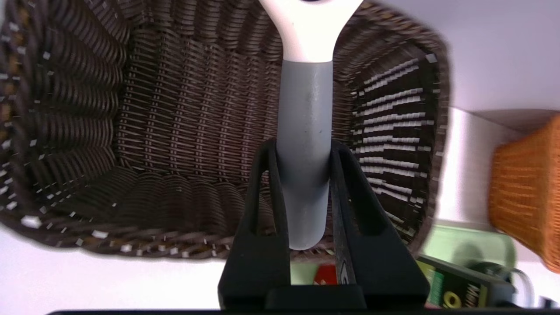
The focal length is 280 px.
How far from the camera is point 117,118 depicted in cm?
23.0

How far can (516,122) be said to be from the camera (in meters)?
0.42

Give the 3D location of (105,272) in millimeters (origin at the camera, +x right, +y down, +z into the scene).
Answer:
(-145, 99, 236)

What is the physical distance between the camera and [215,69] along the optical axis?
26.5 cm

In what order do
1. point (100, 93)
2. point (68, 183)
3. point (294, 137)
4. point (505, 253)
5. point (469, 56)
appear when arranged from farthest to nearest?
point (505, 253), point (469, 56), point (100, 93), point (68, 183), point (294, 137)

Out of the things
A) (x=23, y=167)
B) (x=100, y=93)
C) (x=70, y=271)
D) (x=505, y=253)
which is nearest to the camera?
(x=23, y=167)

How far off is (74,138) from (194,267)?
0.15 m

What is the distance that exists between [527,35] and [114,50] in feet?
1.09

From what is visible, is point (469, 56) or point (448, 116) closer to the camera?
point (448, 116)

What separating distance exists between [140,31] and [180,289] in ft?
0.76

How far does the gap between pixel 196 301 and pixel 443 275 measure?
0.851ft

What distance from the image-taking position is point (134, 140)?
0.23m

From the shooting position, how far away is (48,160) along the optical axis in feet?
0.52

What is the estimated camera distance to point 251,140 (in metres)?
0.28

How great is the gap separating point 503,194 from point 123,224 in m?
0.48

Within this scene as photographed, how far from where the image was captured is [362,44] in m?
0.25

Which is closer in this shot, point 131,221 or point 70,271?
point 131,221

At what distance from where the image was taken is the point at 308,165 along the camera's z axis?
0.11 m

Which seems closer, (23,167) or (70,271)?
(23,167)

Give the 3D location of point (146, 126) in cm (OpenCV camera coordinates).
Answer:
(-11.1, -2.5, 23.9)

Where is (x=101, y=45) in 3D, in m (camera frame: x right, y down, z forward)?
(-0.123, -0.077, 0.196)

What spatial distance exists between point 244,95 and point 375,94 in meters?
0.14

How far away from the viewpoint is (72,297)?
0.742ft
